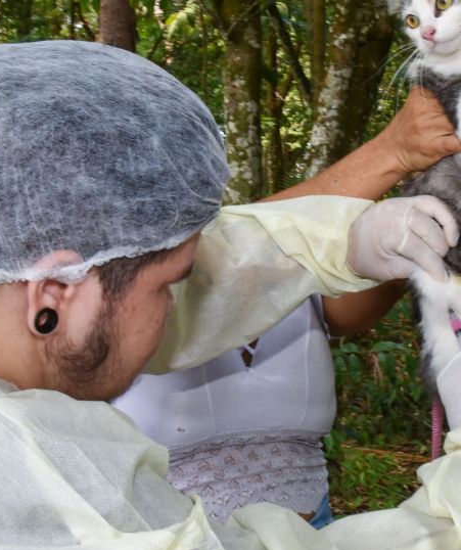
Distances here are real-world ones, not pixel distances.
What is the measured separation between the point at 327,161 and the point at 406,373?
1.40 metres

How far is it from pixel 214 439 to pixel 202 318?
38 cm

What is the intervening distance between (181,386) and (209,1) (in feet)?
17.0

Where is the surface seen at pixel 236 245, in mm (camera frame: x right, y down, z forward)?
(15, -70, 2249)

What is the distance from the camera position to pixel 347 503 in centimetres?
467

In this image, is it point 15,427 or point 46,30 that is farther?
point 46,30

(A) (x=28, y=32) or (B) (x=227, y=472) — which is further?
(A) (x=28, y=32)

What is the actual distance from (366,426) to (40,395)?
4.04 meters

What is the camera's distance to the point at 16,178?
4.60 ft

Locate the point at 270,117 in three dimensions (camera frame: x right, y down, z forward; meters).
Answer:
(0.36, -1.42, 8.45)

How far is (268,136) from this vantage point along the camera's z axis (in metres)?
9.28

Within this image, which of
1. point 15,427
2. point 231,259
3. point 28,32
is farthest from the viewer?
point 28,32

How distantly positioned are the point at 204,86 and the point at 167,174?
4.99 meters

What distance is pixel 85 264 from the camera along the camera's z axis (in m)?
1.46

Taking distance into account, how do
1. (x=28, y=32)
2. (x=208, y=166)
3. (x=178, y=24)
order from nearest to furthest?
1. (x=208, y=166)
2. (x=178, y=24)
3. (x=28, y=32)

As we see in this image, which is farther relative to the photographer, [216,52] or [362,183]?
[216,52]

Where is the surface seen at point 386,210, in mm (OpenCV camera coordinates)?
(367, -152, 2200)

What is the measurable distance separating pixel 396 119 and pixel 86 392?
1311 millimetres

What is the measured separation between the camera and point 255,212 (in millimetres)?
2287

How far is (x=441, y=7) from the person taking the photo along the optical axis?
9.09 ft

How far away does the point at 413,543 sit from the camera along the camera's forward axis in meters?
1.38

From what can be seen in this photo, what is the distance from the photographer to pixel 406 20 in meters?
2.97

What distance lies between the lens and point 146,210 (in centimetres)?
148
